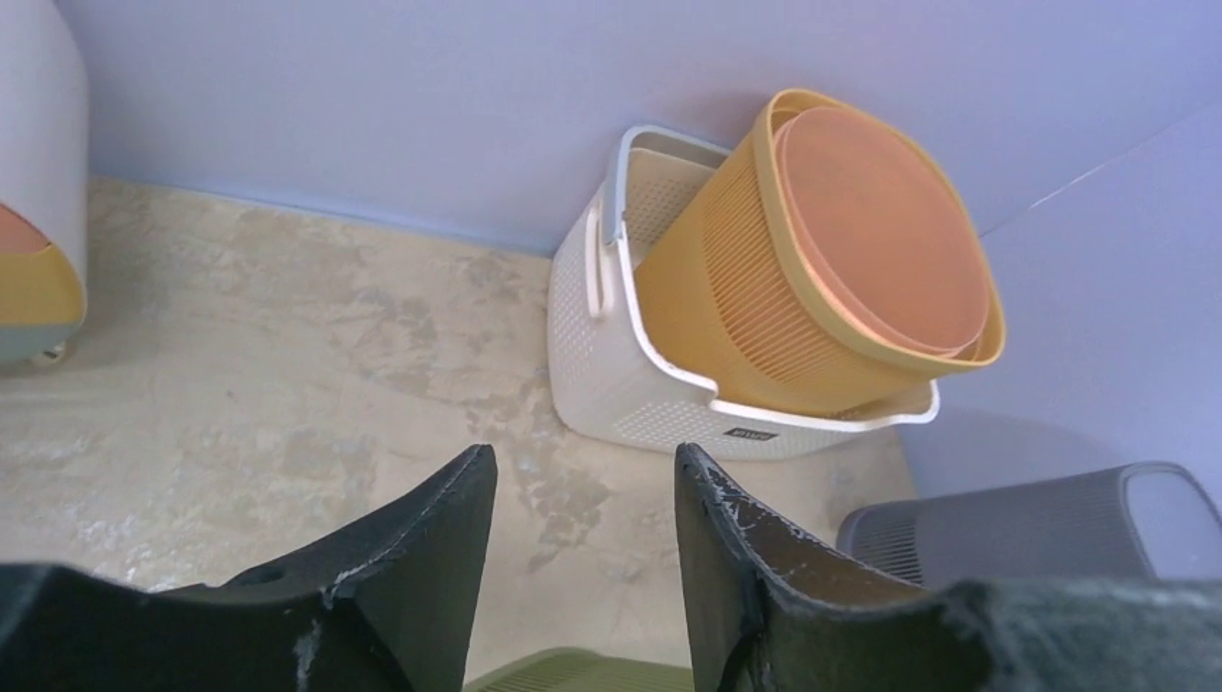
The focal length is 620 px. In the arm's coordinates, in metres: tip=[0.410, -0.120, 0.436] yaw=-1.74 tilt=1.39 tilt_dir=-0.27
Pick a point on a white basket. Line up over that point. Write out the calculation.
White basket: at (634, 402)
Spot straight below the gripper: (345, 624)
Gap right in the picture: about 0.186 m
Gap up in the picture: about 0.179 m
Picture right, in the arm's axes = (cos(yaw), sin(yaw)) = (cos(-1.74), sin(-1.74)) = (-0.168, -0.986)
Picture up, in the arm's axes = (-sin(yaw), cos(yaw)) = (0.986, -0.168)
Move = gap right * picture right + gap up * picture up = 0.186 * (-0.168, -0.986) + 0.179 * (0.986, -0.168) = (0.145, -0.213) m
New position = tip + move = (0.410, -0.120) + (0.145, -0.213) = (0.555, -0.333) m
Distance to move = sqrt(0.145^2 + (-0.213)^2) = 0.258 m
Lined up already (within 0.02 m)? 0.258 >= 0.02, so no
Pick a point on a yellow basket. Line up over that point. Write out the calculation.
Yellow basket: at (744, 325)
Spot straight below the gripper: (345, 624)
Gap right in the picture: about 0.221 m
Gap up in the picture: about 0.208 m
Picture right, in the arm's axes = (cos(yaw), sin(yaw)) = (cos(-1.74), sin(-1.74)) = (-0.168, -0.986)
Picture up, in the arm's axes = (-sin(yaw), cos(yaw)) = (0.986, -0.168)
Move = gap right * picture right + gap up * picture up = 0.221 * (-0.168, -0.986) + 0.208 * (0.986, -0.168) = (0.168, -0.253) m
New position = tip + move = (0.410, -0.120) + (0.168, -0.253) = (0.578, -0.373) m
Distance to move = sqrt(0.168^2 + (-0.253)^2) = 0.304 m
Lined up already (within 0.02 m)? 0.304 >= 0.02, so no
